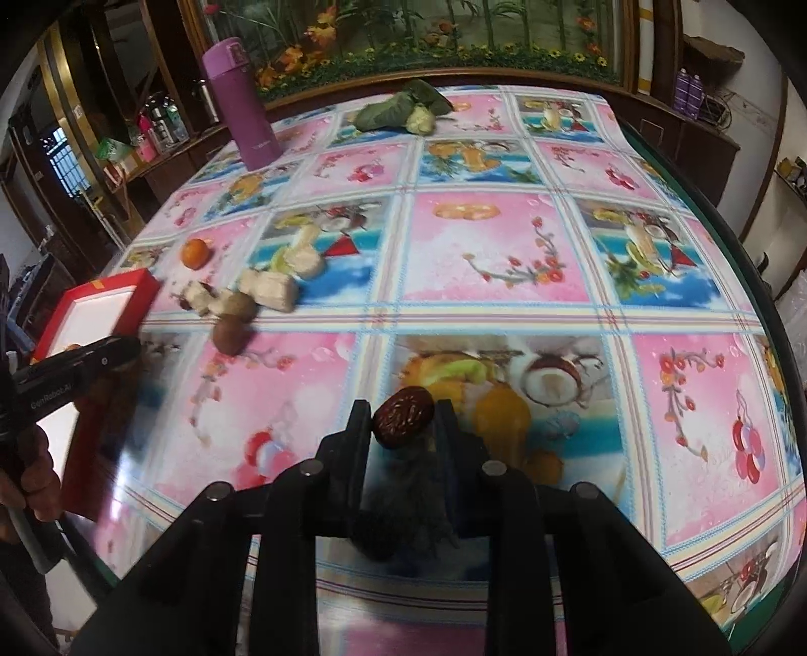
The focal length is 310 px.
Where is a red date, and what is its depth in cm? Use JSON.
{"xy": [403, 417], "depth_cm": 11.9}
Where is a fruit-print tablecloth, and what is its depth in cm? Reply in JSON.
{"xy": [504, 252], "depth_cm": 20.5}
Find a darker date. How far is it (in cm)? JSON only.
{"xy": [376, 535], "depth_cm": 11.6}
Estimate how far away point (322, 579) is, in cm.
10.4
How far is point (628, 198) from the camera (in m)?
0.231
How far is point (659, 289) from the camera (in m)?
0.165
